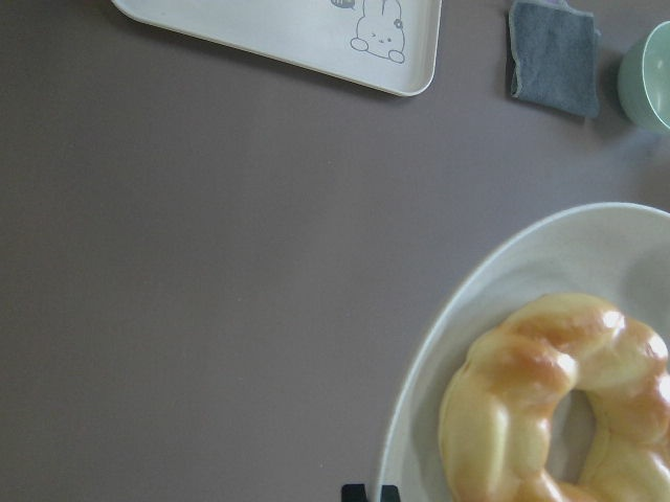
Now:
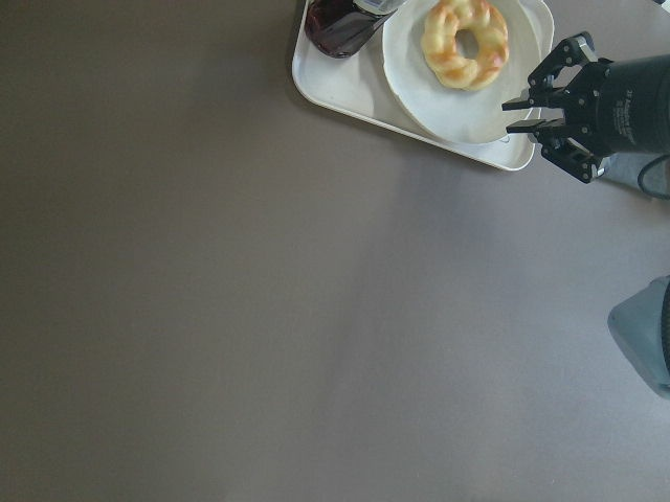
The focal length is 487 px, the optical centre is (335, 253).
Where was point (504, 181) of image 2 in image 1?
[403, 110]
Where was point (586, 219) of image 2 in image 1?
[507, 150]
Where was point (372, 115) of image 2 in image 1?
[222, 35]
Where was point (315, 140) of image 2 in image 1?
[147, 69]
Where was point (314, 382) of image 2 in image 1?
[175, 369]
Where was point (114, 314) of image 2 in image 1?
out of view
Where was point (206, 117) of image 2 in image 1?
out of view
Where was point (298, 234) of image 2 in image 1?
[135, 189]
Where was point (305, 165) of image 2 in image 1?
[136, 101]
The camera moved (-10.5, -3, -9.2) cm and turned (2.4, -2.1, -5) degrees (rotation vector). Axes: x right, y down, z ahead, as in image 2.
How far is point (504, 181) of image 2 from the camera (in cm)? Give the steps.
In image 1: (403, 110)
Lens distortion: small
Without the rotation = (403, 110) rotated by (-2.4, 2.1, 5) degrees = (432, 138)
Disparity in x = 432 - 504 = -72 px
Pixels from centre = 432 - 335 = 97 px
Depth = (focal length * move right - pixels from centre * move ahead) / disparity = (487 * (-10.5) - 97 * (-9.2)) / (-72) = (-5113.5 - (-892.4)) / (-72) = -4221.1 / (-72) = 58.6 cm
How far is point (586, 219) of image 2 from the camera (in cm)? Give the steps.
In image 1: (507, 150)
Lens distortion: small
Without the rotation = (507, 150) rotated by (-2.4, 2.1, 5) degrees = (534, 186)
Disparity in x = 534 - 586 = -52 px
Pixels from centre = 534 - 335 = 199 px
Depth = (focal length * move right - pixels from centre * move ahead) / disparity = (487 * (-10.5) - 199 * (-9.2)) / (-52) = (-5113.5 - (-1830.8)) / (-52) = -3282.7 / (-52) = 63.1 cm
